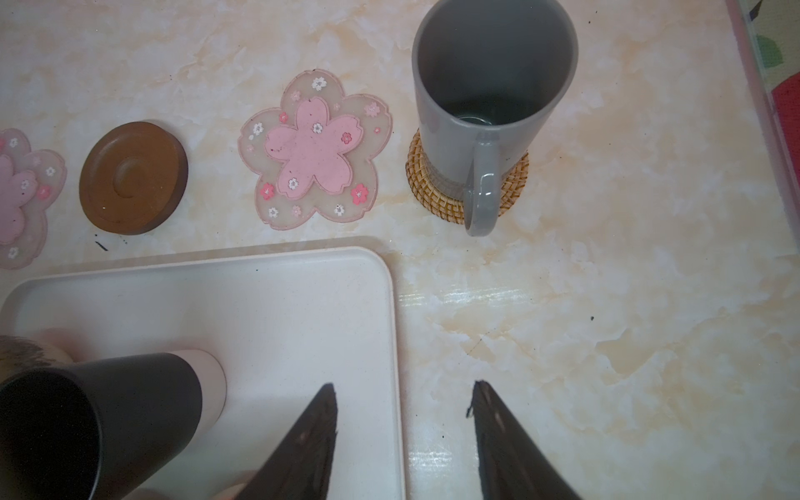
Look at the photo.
Reaching the dark wooden coaster @ [134, 174] means the fingers travel twenty-seven centimetres to the left, two centimetres up and twenty-two centimetres forward.
The distance between the lens and the brown coaster @ [446, 207] is twenty-five centimetres.
Along the camera's viewing axis, the grey mug is eighteen centimetres out.
Looking through the wrist camera, the vertical separation between the gripper's forward line and the grey mug is eleven centimetres up.
